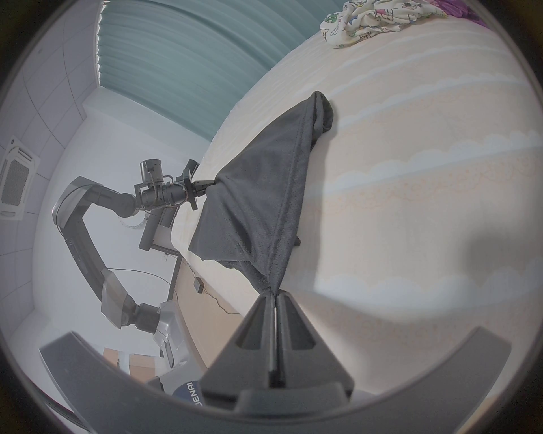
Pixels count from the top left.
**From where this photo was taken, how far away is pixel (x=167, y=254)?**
207.1 centimetres

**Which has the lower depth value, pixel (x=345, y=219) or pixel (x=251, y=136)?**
pixel (x=345, y=219)

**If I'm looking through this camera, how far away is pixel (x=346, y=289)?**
7.7 centimetres

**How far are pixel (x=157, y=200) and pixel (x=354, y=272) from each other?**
39.8 centimetres

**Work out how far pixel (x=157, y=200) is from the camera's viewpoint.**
29.7 centimetres

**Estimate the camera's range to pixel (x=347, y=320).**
6.9 centimetres

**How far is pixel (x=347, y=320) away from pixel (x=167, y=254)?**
272.4 centimetres

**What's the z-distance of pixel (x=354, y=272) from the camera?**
7.7 centimetres

